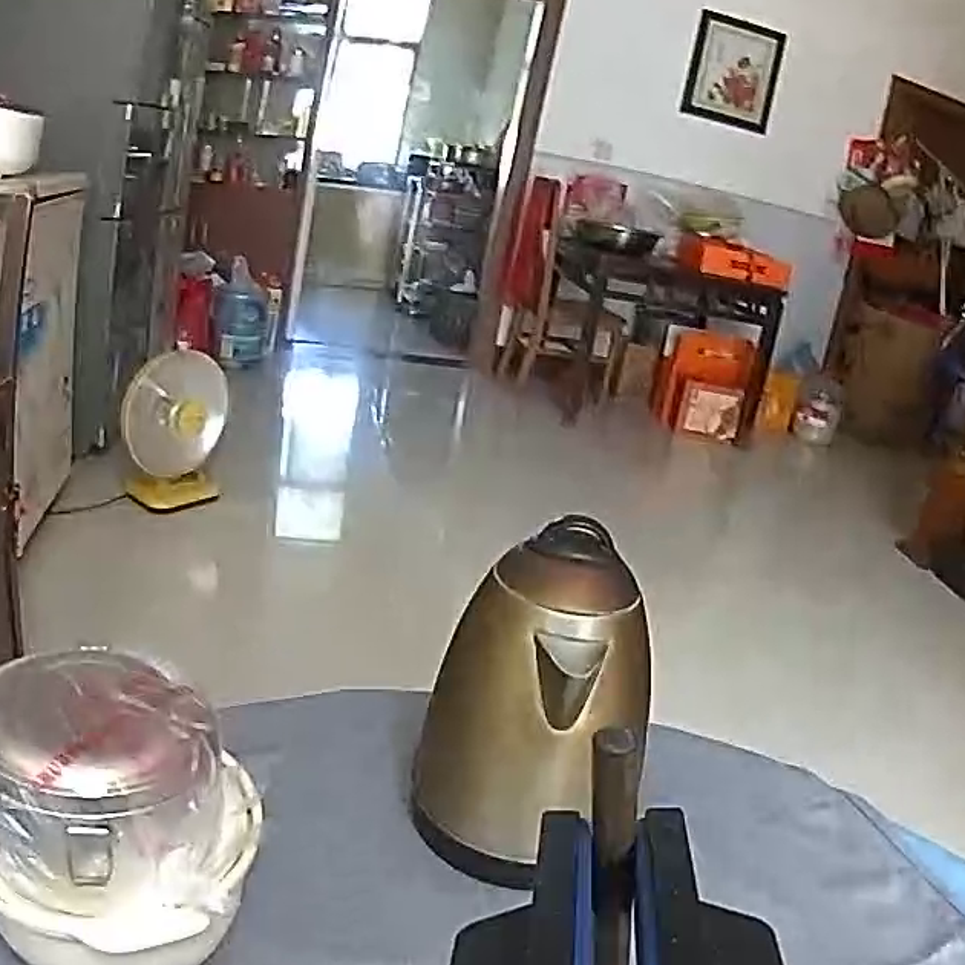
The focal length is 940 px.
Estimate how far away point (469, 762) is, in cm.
58.2
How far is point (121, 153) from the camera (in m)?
2.21
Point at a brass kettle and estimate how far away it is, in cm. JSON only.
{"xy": [550, 645], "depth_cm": 54.8}
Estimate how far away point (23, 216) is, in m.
1.17
